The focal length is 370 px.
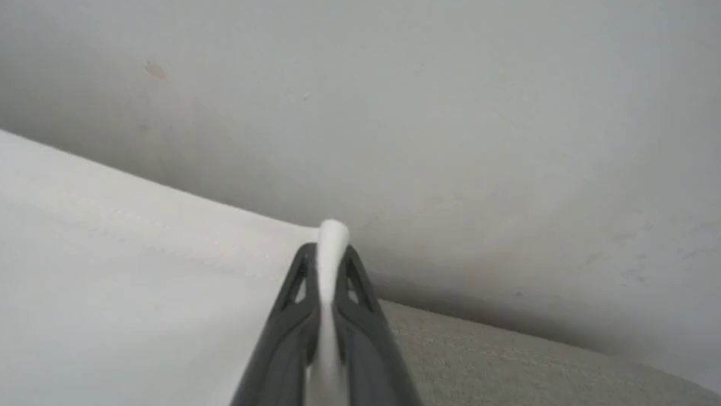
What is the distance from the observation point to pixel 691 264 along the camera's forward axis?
0.245m

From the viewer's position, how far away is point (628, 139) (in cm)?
17.1

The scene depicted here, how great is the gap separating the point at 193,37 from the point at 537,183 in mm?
180

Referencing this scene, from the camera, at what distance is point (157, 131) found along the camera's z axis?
0.684 feet

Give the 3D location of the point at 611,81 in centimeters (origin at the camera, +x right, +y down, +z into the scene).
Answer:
(9.5, -4.6, 14.8)

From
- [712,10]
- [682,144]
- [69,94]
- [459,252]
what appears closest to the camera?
[712,10]

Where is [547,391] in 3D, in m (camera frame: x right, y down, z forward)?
(0.107, 0.108, 0.220)

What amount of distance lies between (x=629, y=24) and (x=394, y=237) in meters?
0.174

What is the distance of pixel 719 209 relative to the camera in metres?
0.198

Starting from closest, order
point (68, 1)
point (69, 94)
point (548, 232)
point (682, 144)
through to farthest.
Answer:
1. point (68, 1)
2. point (682, 144)
3. point (69, 94)
4. point (548, 232)

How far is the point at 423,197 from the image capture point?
22.7cm

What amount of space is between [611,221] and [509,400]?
115mm

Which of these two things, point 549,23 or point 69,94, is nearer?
point 549,23

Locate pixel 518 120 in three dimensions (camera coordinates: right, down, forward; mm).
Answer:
(69, -36, 171)

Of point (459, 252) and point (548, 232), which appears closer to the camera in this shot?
point (548, 232)

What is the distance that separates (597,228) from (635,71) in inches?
4.39

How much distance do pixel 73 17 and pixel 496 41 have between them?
177 mm

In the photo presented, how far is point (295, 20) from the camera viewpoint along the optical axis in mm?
144

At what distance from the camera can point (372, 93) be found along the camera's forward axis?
0.551 feet

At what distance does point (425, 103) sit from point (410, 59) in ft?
0.077

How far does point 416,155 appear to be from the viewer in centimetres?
19.7

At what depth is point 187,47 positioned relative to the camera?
0.159m

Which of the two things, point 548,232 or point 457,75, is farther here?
point 548,232
